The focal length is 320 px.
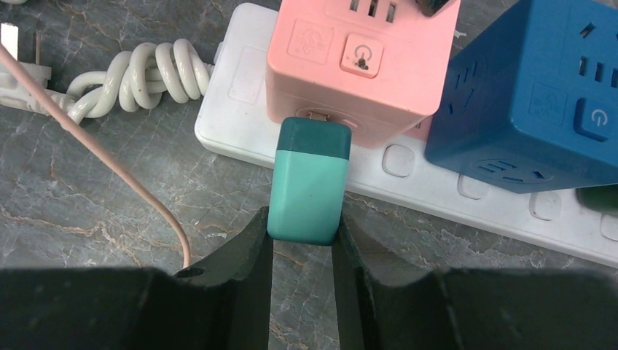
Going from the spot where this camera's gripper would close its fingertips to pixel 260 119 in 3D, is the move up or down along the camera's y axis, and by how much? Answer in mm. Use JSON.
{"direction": "up", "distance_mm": 45}

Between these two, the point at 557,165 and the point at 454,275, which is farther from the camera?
the point at 557,165

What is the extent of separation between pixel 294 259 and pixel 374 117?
0.10 m

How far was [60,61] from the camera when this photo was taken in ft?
0.58

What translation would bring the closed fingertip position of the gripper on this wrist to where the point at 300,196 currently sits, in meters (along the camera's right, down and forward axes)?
(-0.001, -0.009, -0.035)

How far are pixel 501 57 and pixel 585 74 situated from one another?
0.03 meters

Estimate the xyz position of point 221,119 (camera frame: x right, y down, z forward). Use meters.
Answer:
(-0.042, -0.028, 0.156)

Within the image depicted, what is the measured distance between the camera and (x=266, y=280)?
101 millimetres

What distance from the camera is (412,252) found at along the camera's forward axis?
0.19 meters

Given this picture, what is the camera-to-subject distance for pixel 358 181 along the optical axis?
0.16 meters

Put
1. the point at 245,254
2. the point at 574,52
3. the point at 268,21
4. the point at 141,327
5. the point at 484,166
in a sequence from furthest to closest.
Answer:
the point at 268,21
the point at 484,166
the point at 574,52
the point at 245,254
the point at 141,327

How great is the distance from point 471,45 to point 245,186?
0.13m

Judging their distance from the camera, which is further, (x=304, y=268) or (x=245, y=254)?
(x=304, y=268)

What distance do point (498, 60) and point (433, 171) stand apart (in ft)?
0.20

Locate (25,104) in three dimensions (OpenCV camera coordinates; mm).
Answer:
(-144, -36, 159)

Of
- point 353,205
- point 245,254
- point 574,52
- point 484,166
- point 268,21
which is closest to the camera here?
point 245,254

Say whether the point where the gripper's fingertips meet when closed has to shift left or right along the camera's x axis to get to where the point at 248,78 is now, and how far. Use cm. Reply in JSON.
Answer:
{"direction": "left", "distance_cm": 2.8}

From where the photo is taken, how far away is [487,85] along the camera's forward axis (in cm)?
12.1

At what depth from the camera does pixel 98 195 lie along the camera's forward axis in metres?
0.17

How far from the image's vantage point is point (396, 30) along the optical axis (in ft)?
0.34

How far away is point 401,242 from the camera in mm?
187

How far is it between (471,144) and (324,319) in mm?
121

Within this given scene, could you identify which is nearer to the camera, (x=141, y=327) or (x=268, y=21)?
(x=141, y=327)

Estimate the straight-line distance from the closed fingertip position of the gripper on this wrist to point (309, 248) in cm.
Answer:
4.0

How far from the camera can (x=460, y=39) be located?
0.21 m

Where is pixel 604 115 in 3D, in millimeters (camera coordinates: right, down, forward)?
(100, -20, 105)

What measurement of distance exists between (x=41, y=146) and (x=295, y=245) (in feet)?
0.49
